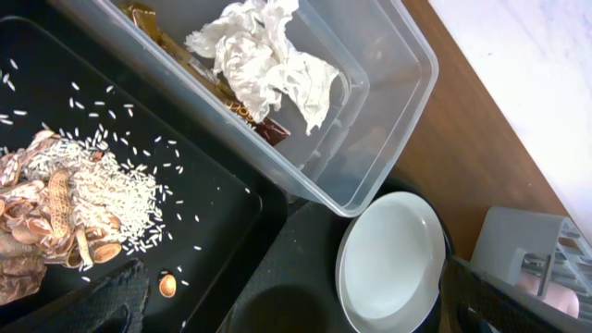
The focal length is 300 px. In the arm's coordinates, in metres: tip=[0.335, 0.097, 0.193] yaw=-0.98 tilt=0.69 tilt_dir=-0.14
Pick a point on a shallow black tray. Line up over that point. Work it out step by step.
Shallow black tray: at (58, 56)
Going straight down, the gripper lands at: (187, 211)
Error right in the image ≈ -0.098 m
Error up in the image ≈ 0.122 m
Image right, in the arm's axes = (cos(yaw), sin(yaw)) = (cos(-0.98), sin(-0.98)) = (0.557, -0.830)
Image up, in the arm's axes = (-sin(yaw), cos(yaw)) = (0.830, 0.557)
Move = error right × image right + error up × image up = -0.098 × (0.557, -0.830) + 0.122 × (0.830, 0.557) = (0.047, 0.149) m
Target = tip + move = (0.335, 0.097) + (0.047, 0.149) = (0.382, 0.246) m
Length of the move = √(0.047² + 0.149²) = 0.156 m
Lined up already (within 0.02 m)? 0.156 ≥ 0.02, so no
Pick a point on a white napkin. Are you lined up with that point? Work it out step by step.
White napkin: at (264, 67)
Going straight down, the gripper lands at: (187, 211)
Error right in the image ≈ 0.052 m
Error up in the image ≈ 0.125 m
Image right, in the arm's axes = (cos(yaw), sin(yaw)) = (cos(-0.98), sin(-0.98)) = (0.557, -0.830)
Image up, in the arm's axes = (-sin(yaw), cos(yaw)) = (0.830, 0.557)
Move = error right × image right + error up × image up = 0.052 × (0.557, -0.830) + 0.125 × (0.830, 0.557) = (0.133, 0.026) m
Target = tip + move = (0.335, 0.097) + (0.133, 0.026) = (0.468, 0.123) m
Length of the move = √(0.133² + 0.026²) = 0.136 m
Lined up (within 0.02 m)? 0.136 ≥ 0.02, so no
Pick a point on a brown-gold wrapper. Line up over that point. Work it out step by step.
Brown-gold wrapper: at (215, 84)
Going straight down, the gripper lands at: (187, 211)
Error right in the image ≈ 0.018 m
Error up in the image ≈ 0.115 m
Image right, in the arm's axes = (cos(yaw), sin(yaw)) = (cos(-0.98), sin(-0.98)) = (0.557, -0.830)
Image up, in the arm's axes = (-sin(yaw), cos(yaw)) = (0.830, 0.557)
Move = error right × image right + error up × image up = 0.018 × (0.557, -0.830) + 0.115 × (0.830, 0.557) = (0.105, 0.049) m
Target = tip + move = (0.335, 0.097) + (0.105, 0.049) = (0.440, 0.146) m
Length of the move = √(0.105² + 0.049²) = 0.116 m
Lined up already (within 0.02 m)? 0.116 ≥ 0.02, so no
